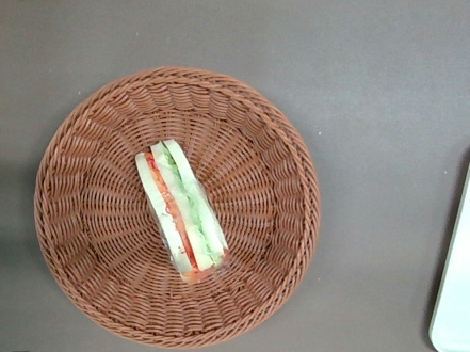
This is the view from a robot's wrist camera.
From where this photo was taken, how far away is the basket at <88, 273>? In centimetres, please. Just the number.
47.1
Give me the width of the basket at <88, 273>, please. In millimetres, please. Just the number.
293
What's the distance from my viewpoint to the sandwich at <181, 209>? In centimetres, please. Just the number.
38.4
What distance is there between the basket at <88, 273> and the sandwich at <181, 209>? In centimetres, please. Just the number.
15.4
